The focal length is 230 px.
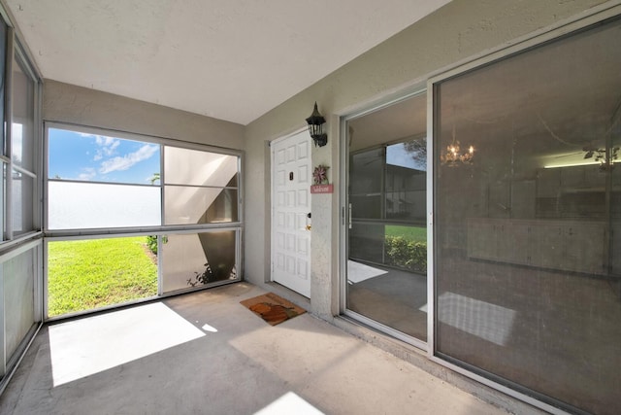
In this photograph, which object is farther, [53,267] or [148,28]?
[53,267]

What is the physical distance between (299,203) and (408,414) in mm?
2370

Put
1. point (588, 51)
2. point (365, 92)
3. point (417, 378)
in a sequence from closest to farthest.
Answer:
point (588, 51) < point (417, 378) < point (365, 92)

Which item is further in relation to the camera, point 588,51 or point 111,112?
point 111,112

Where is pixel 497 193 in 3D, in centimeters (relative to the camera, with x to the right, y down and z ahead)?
(126, -9, 155)

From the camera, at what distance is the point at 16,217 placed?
210 centimetres

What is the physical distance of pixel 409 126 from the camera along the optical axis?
2.21 meters

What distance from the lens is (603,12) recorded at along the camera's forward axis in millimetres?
1201

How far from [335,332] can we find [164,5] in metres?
3.19

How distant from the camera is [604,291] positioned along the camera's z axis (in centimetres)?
122

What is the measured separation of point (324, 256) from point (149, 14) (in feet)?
8.62

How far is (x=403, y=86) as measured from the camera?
198 centimetres

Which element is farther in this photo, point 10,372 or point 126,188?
point 126,188

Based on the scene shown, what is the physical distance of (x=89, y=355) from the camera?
2.04 meters

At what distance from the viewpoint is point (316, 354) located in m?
2.07

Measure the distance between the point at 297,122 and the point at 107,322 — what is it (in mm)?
3246

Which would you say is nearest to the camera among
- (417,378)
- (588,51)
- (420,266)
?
(588,51)

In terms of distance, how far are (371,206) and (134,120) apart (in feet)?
10.7

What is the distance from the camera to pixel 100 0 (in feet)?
5.43

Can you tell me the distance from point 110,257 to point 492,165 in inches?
215

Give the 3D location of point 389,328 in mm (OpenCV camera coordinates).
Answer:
(771, 1183, 2250)

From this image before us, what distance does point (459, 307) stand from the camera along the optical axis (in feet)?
5.68

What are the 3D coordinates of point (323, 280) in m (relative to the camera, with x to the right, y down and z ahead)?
(0.15, 0.84, 2.67)
